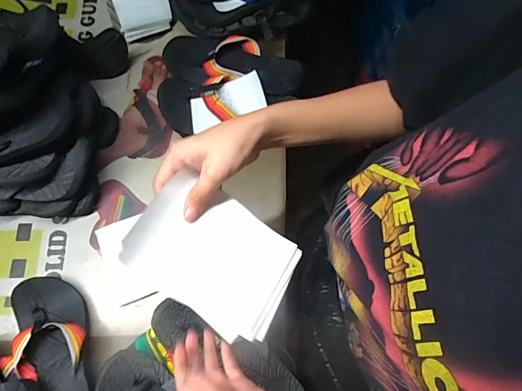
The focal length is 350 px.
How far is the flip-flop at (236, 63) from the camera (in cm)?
68.4
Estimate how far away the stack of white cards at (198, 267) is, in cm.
34.1
